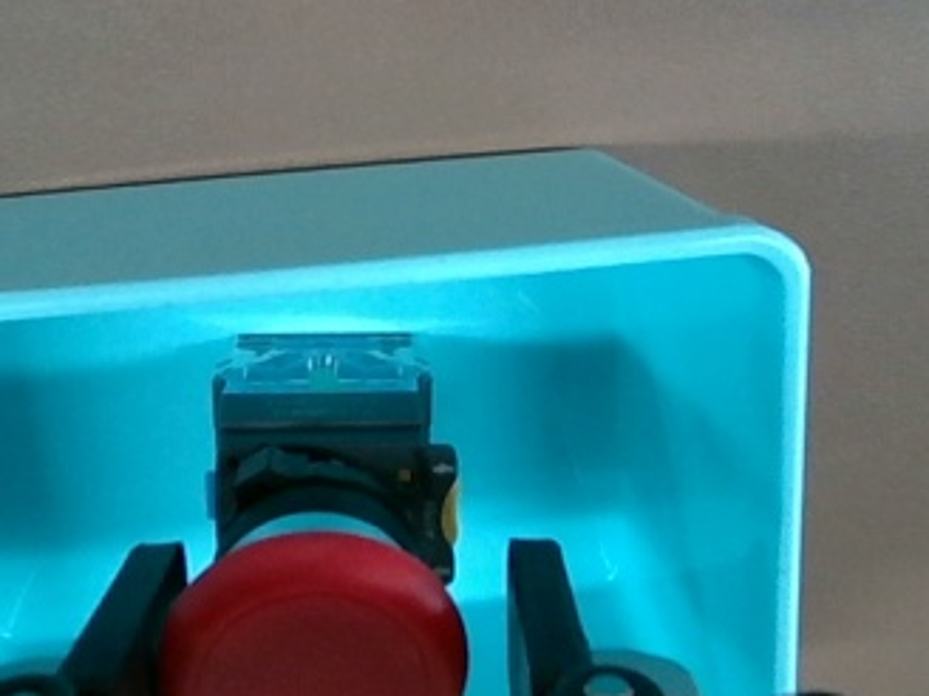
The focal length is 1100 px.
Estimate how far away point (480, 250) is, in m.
0.133
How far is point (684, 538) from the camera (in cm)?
18.2
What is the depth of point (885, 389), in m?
0.216
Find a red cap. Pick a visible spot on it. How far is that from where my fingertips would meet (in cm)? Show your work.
Where the fingertips would meet: at (347, 602), depth ~ 16.4 cm
Red cap: at (315, 657), depth ~ 13.1 cm
Forward = object depth - fingertip depth = 13.1 - 16.4 = -3.3 cm
Right of the fingertips ~ -0.2 cm
Down from the fingertips ~ -0.6 cm
Distance = sqrt(forward**2 + right**2 + down**2) = sqrt((-3.3)**2 + (-0.2)**2 + (-0.6)**2) = 3.4 cm
